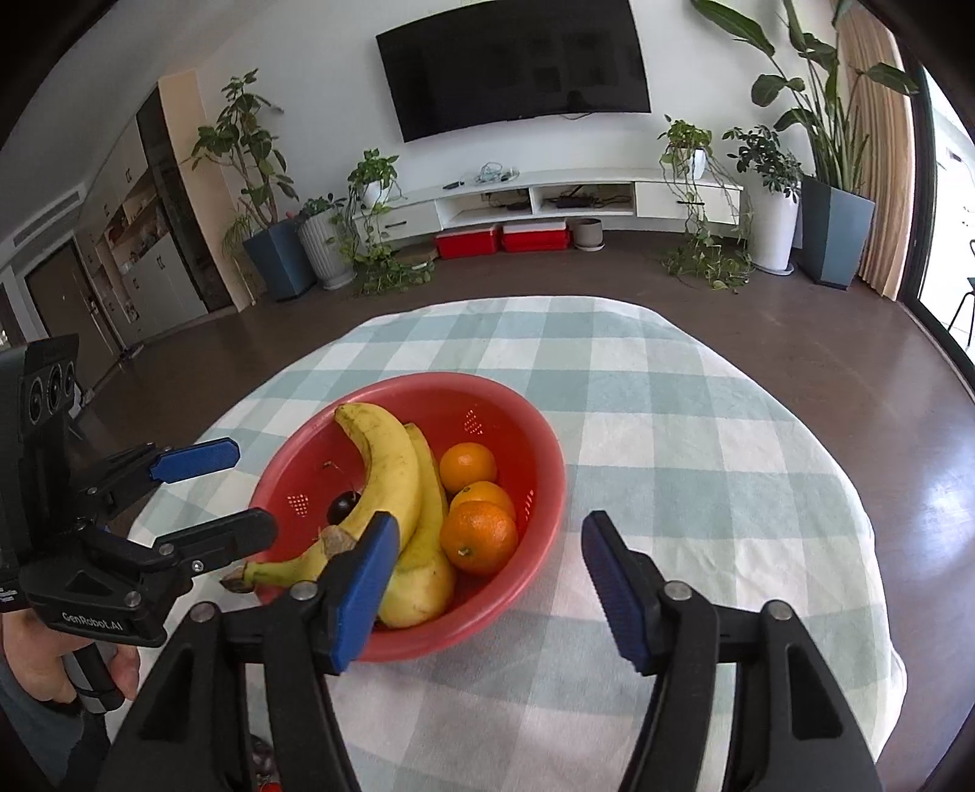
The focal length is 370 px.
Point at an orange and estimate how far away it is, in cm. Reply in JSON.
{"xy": [479, 537], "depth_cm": 16.6}
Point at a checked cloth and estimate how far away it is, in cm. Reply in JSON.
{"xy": [705, 474], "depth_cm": 22.3}
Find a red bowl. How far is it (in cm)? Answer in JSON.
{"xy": [455, 408], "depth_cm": 26.1}
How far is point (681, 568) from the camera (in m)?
0.183
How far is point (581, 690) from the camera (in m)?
0.147
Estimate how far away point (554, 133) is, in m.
1.512
